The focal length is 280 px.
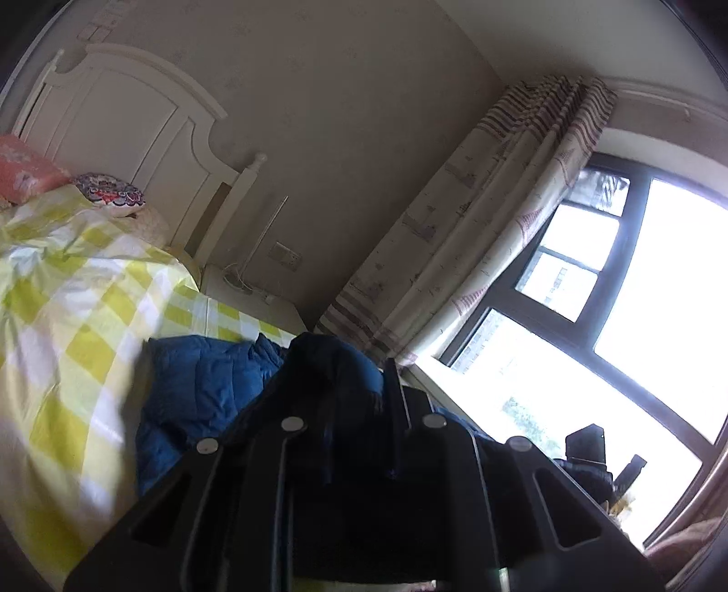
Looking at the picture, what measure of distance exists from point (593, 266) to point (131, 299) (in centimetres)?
156.8

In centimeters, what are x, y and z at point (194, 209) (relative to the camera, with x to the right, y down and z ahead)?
(-73.5, -39.6, 101.5)

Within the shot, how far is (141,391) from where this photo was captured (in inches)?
9.26

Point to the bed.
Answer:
(63,291)

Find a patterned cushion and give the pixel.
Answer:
[111,194]

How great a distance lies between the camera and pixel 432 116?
1318mm

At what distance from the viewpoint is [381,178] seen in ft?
4.557

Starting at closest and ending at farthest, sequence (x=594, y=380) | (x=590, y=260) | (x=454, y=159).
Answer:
(x=594, y=380) < (x=590, y=260) < (x=454, y=159)

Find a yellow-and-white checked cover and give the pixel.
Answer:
[91,318]

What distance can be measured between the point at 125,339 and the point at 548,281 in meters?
1.492

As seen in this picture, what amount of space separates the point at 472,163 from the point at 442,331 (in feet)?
3.028

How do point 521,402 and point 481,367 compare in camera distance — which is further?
point 481,367

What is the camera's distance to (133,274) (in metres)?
0.340

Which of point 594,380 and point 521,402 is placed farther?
point 521,402

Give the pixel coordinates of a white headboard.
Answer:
(136,119)

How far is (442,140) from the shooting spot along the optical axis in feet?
4.670

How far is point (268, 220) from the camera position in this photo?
48.05 inches

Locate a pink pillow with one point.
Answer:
[27, 168]

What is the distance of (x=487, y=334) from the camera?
1.304 meters

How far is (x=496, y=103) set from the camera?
4.185 ft

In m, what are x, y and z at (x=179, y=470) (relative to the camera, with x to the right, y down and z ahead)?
(-0.049, 0.045, 0.052)

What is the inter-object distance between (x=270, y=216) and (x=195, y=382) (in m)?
1.081

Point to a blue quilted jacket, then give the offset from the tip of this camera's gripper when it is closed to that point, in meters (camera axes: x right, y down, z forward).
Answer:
(204,378), offset (-0.197, 0.062, 0.170)
